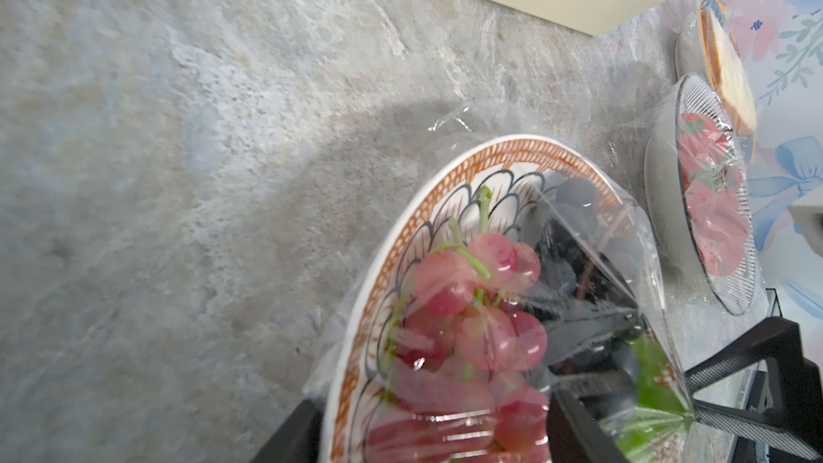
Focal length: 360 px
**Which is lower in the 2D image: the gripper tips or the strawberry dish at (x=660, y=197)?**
the gripper tips

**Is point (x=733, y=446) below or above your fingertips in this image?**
below

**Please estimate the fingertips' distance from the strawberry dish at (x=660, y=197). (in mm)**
approx 254mm

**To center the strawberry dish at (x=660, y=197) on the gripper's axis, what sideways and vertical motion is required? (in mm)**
right 170mm, down 35mm

